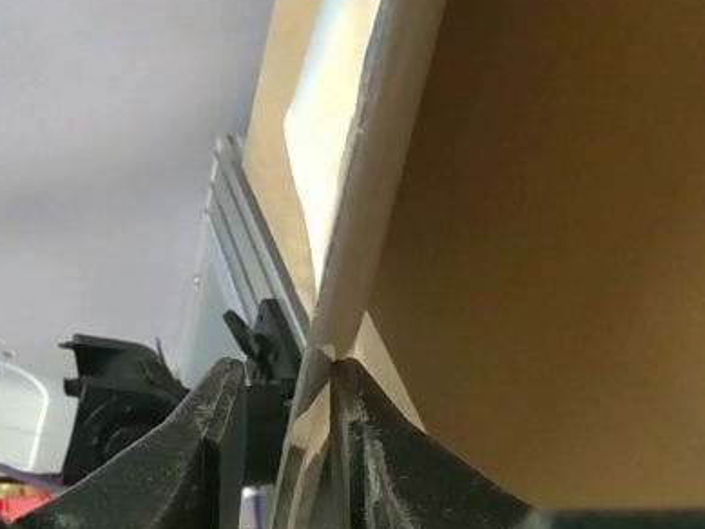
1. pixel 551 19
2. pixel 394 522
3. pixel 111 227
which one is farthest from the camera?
pixel 111 227

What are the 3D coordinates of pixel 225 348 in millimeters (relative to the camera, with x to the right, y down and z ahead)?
(-109, 72, 661)

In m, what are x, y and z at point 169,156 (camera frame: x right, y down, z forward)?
(-0.161, -0.094, 0.682)

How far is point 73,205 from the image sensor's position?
2.224 ft

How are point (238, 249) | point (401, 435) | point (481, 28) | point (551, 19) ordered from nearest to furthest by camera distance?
point (401, 435) < point (551, 19) < point (481, 28) < point (238, 249)

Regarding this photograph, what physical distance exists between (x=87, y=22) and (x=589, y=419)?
0.492m

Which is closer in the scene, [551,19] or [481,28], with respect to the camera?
[551,19]

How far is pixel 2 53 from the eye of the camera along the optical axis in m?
0.583

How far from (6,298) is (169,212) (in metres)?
0.173

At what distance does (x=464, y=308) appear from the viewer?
13.08 inches

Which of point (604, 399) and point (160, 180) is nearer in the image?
point (604, 399)

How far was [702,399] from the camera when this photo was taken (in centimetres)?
22.3

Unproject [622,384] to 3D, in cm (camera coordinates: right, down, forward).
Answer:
(8.3, 3.8, 25.0)

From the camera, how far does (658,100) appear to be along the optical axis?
23.8cm

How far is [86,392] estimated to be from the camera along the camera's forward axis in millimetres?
407

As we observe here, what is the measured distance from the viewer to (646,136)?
0.796ft

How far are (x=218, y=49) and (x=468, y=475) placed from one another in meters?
0.597

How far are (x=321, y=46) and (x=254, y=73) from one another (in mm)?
203

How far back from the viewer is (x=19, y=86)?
0.602 metres

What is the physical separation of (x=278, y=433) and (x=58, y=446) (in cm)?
12.4

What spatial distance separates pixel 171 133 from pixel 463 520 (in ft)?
2.082

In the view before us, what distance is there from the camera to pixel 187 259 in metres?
0.755
